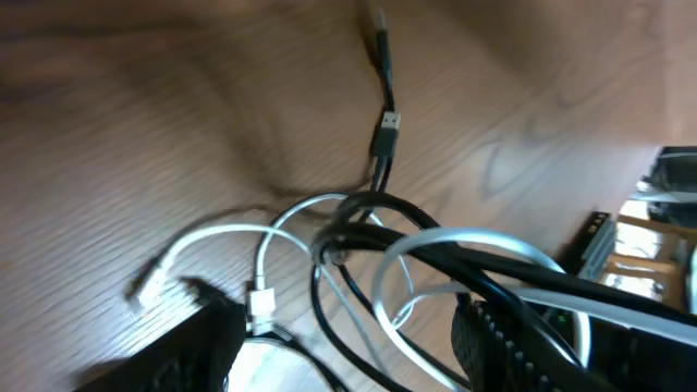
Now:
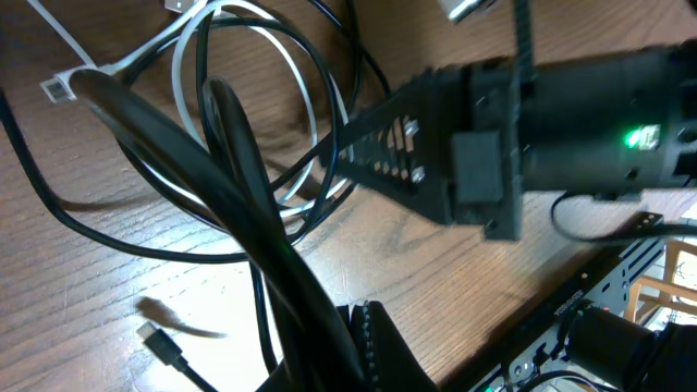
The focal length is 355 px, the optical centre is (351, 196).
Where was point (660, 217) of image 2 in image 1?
[608, 215]
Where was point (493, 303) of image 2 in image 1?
hidden
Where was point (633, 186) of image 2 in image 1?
moved
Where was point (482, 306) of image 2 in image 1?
hidden
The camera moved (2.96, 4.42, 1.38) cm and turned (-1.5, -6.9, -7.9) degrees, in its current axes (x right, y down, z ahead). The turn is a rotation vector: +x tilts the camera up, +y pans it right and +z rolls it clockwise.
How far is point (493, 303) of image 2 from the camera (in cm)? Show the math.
In image 1: hidden, so can't triangulate
Depth ≈ 34.3 cm
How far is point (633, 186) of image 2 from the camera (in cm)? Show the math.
In image 1: it moved, so can't triangulate
Depth ≈ 13.4 cm
